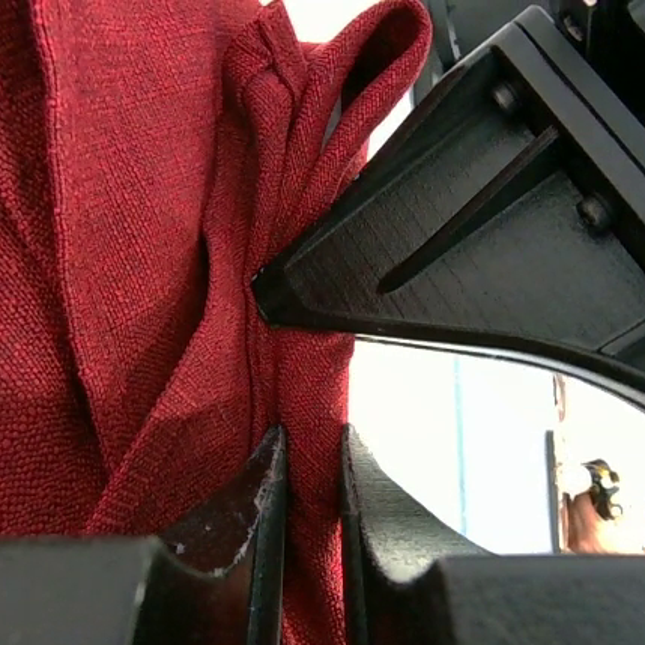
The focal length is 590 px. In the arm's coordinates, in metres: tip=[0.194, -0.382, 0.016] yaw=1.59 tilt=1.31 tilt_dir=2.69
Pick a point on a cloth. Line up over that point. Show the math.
Cloth: pixel (68, 179)
Where the gripper would land: (308, 437)
Offset right in the image ≈ -0.059 m
Offset up in the image ≈ 0.050 m
Image right, in the arm's axes = (cos(yaw), sin(yaw)) = (cos(1.59), sin(1.59)) = (-0.019, 1.000)
Image up, in the arm's axes = (-sin(yaw), cos(yaw)) = (-1.000, -0.019)
Move = offset right × image right + offset up × image up = -0.059 × (-0.019, 1.000) + 0.050 × (-1.000, -0.019) = (-0.049, -0.060) m
Goal = tip + move = (0.194, -0.382) + (-0.049, -0.060) = (0.145, -0.442) m
Length of the move = √((-0.049)² + (-0.060)²) = 0.077 m
Already lined up (within 0.02 m)? 0.077 ≥ 0.02, so no
